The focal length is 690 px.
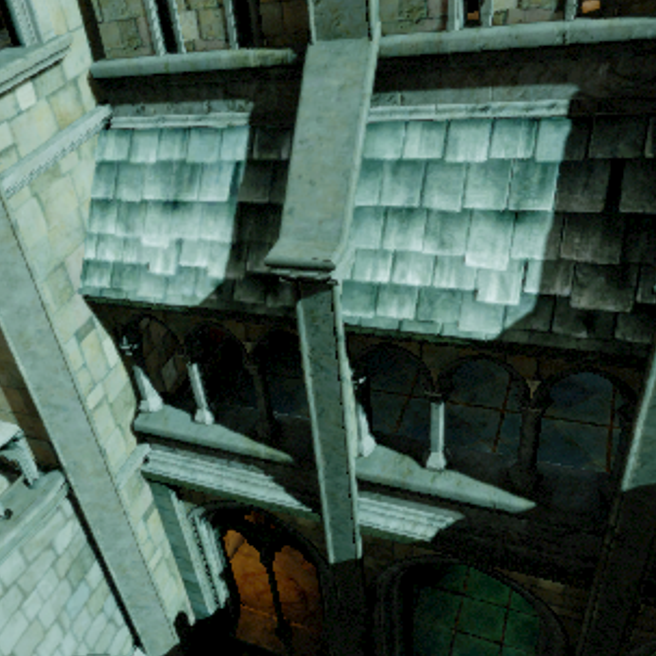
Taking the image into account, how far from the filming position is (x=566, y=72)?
697cm

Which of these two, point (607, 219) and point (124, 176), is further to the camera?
point (124, 176)

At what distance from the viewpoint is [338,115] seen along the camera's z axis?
276 inches

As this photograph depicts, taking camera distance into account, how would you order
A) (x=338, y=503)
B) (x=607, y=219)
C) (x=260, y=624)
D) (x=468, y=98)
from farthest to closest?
(x=260, y=624)
(x=338, y=503)
(x=468, y=98)
(x=607, y=219)

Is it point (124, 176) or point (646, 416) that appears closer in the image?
point (646, 416)

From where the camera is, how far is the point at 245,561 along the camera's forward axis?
14.4 metres

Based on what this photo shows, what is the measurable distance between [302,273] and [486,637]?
9.72 metres

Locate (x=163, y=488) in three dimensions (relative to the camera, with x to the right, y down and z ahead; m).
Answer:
(-2.65, 2.56, 10.61)

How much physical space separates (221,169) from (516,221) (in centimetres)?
320

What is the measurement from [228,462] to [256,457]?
63 cm

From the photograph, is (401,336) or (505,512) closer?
(401,336)

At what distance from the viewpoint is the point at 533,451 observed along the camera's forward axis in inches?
324

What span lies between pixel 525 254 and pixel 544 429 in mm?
4322

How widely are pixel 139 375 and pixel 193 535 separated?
134 inches

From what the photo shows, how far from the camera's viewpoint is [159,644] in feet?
36.5

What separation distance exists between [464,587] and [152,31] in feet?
38.6

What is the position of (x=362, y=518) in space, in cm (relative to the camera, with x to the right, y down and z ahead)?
(38, 254, 935)

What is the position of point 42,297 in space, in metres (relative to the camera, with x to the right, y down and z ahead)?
(-3.14, -0.34, 7.16)

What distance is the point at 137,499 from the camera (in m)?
10.4

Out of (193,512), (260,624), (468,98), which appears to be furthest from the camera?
(260,624)

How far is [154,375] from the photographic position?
1051cm

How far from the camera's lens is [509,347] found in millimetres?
7128

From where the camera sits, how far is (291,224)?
7.04m
